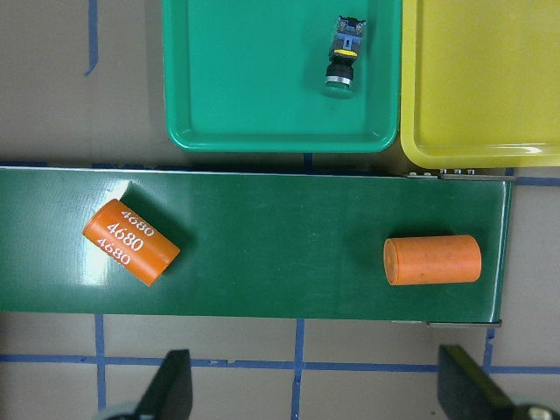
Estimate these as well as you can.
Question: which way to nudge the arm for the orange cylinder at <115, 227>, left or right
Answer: left

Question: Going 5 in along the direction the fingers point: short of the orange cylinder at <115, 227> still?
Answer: yes

